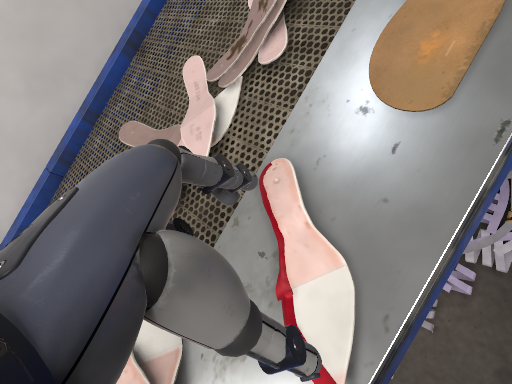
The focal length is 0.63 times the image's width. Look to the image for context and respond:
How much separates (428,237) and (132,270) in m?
0.280

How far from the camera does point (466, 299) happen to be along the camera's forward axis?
833 millimetres

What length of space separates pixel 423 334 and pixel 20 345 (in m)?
0.996

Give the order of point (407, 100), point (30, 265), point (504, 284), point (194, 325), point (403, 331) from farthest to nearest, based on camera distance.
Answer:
point (504, 284)
point (407, 100)
point (403, 331)
point (194, 325)
point (30, 265)

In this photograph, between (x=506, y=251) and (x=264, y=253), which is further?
(x=506, y=251)

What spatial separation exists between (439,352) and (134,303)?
97.1cm

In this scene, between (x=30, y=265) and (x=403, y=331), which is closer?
(x=30, y=265)

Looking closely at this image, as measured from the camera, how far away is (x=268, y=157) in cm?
43.1

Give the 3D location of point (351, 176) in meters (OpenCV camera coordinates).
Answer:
(0.103, -0.017, 0.355)

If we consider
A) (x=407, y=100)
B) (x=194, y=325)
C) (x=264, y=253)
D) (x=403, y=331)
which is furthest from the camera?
(x=264, y=253)

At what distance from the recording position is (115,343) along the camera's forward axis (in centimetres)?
7.5

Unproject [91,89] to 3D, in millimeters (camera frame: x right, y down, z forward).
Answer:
(-387, -241, 772)

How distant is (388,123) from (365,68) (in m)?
0.085

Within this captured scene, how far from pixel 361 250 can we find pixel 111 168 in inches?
10.59

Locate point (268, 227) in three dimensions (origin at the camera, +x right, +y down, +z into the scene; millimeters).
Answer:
(15, 43, 394)

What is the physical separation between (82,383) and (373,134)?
0.348 metres

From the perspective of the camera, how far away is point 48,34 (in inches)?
28.89

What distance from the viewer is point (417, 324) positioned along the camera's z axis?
30.7cm

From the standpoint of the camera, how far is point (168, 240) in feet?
0.324

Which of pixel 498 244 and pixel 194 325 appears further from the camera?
pixel 498 244

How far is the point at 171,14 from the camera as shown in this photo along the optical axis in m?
0.741

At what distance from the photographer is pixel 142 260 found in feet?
0.301

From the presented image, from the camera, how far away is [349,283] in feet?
1.030
